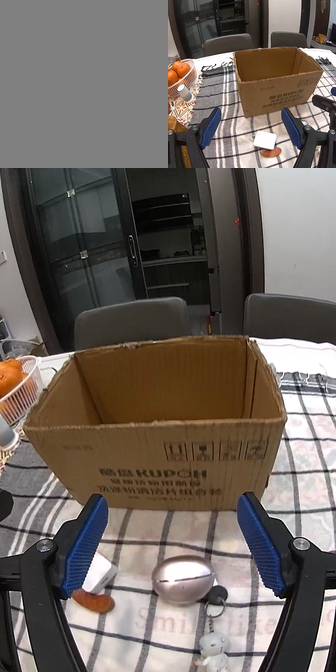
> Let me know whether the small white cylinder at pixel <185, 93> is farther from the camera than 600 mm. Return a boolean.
False
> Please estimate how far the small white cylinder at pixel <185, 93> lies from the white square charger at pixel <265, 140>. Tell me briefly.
approx 321 mm
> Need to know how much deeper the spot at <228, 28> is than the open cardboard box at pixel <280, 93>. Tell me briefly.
About 2586 mm further away.
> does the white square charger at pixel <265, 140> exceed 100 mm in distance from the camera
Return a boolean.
True
